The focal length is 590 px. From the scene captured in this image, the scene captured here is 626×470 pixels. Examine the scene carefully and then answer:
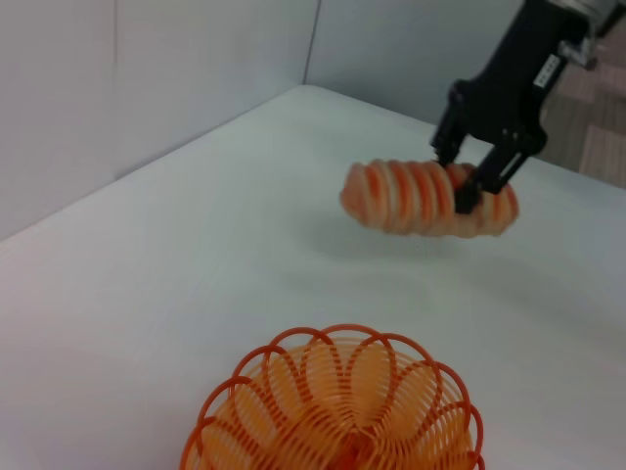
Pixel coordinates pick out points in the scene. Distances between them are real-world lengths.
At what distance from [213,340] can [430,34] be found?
576 millimetres

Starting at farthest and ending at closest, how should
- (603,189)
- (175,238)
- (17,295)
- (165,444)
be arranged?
(603,189), (175,238), (17,295), (165,444)

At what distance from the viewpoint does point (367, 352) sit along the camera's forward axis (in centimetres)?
35.0

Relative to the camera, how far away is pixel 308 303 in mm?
437

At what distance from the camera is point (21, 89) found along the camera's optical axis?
40.2 centimetres

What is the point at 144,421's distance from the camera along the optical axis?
1.078 feet

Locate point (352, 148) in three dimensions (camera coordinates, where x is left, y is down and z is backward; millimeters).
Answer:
(-53, -102, -680)

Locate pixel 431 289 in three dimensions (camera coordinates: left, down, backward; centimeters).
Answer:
(-10.1, 4.2, -48.0)

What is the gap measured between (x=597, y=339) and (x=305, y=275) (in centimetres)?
23.0

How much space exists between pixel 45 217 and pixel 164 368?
18.2 cm

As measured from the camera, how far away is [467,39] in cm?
79.2

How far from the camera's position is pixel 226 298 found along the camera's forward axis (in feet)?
1.396

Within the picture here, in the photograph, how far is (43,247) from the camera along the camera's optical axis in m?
0.436

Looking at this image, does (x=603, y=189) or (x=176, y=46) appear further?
(x=603, y=189)

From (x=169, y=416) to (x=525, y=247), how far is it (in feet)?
1.227

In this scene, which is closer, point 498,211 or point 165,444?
point 165,444

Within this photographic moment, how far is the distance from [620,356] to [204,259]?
32.3cm

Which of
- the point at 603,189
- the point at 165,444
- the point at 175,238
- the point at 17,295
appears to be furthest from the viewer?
the point at 603,189

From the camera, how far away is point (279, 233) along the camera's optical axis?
506mm

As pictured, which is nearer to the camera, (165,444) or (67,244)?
(165,444)

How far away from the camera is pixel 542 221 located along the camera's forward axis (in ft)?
2.008

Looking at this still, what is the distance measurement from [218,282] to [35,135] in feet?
0.545

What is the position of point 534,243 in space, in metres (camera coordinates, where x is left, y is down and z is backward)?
(-0.218, 0.005, -0.572)
